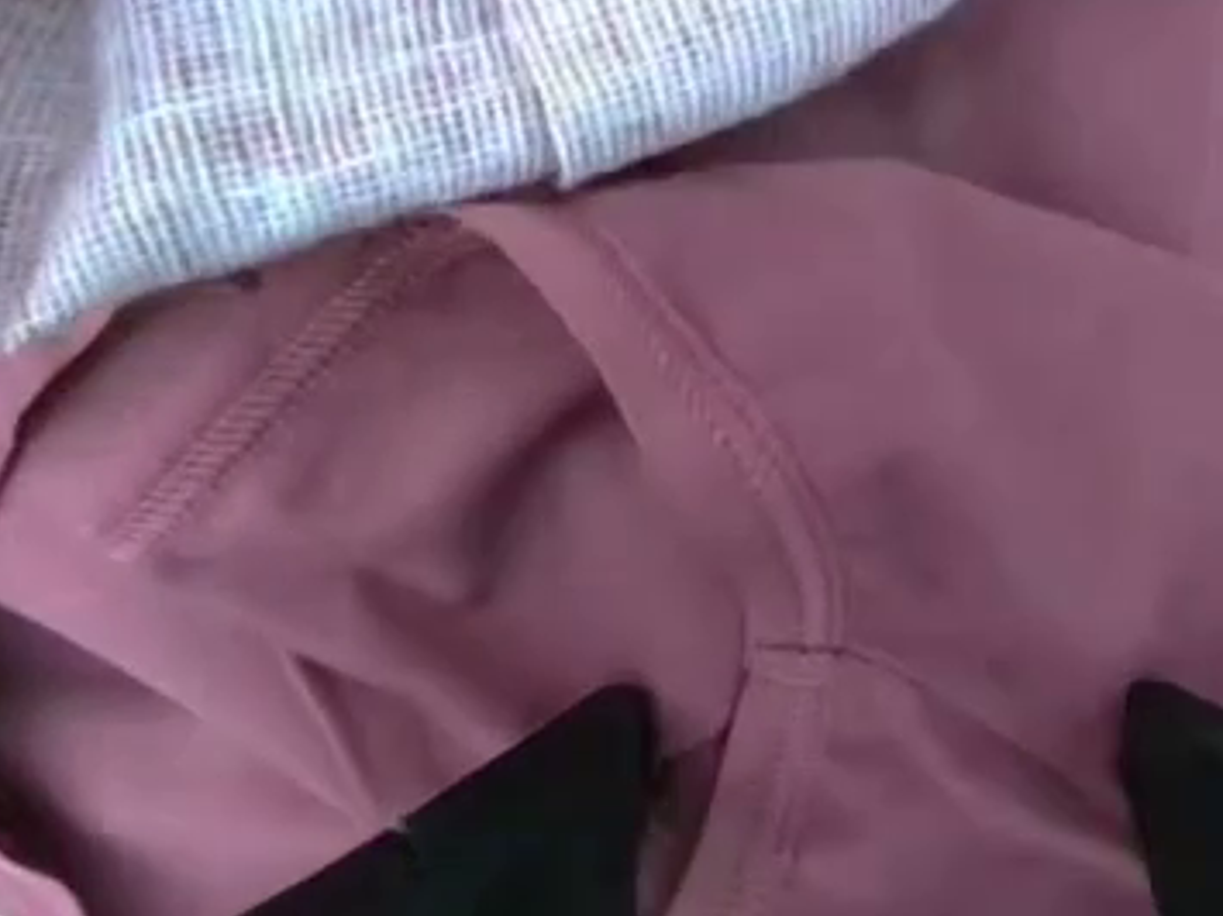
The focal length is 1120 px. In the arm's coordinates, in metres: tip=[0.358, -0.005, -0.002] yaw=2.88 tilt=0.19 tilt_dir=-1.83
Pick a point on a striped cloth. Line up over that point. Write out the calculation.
Striped cloth: at (43, 101)
Going straight down, the gripper lands at: (877, 722)
Offset right in the image ≈ -0.060 m
Offset up in the image ≈ 0.053 m
Image right, in the arm's axes = (cos(yaw), sin(yaw)) = (cos(2.88), sin(2.88)) = (-0.966, 0.259)
Image up, in the arm's axes = (-sin(yaw), cos(yaw)) = (-0.259, -0.966)
Move = offset right × image right + offset up × image up = -0.060 × (-0.966, 0.259) + 0.053 × (-0.259, -0.966) = (0.044, -0.067) m
Goal = tip + move = (0.358, -0.005) + (0.044, -0.067) = (0.402, -0.072) m
Length of the move = √(0.044² + (-0.067)²) = 0.080 m
Lined up before the move (within 0.02 m)? 0.080 ≥ 0.02, so no
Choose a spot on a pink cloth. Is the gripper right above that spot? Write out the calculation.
Pink cloth: at (852, 432)
Going straight down, the gripper lands at: (877, 722)
Offset right in the image ≈ -0.004 m
Offset up in the image ≈ 0.030 m
Image right, in the arm's axes = (cos(yaw), sin(yaw)) = (cos(2.88), sin(2.88)) = (-0.966, 0.259)
Image up, in the arm's axes = (-sin(yaw), cos(yaw)) = (-0.259, -0.966)
Move = offset right × image right + offset up × image up = -0.004 × (-0.966, 0.259) + 0.030 × (-0.259, -0.966) = (-0.004, -0.030) m
Goal = tip + move = (0.358, -0.005) + (-0.004, -0.030) = (0.354, -0.035) m
Length of the move = √((-0.004)² + (-0.030)²) = 0.030 m
Lined up (within 0.02 m)? 0.030 ≥ 0.02, so no
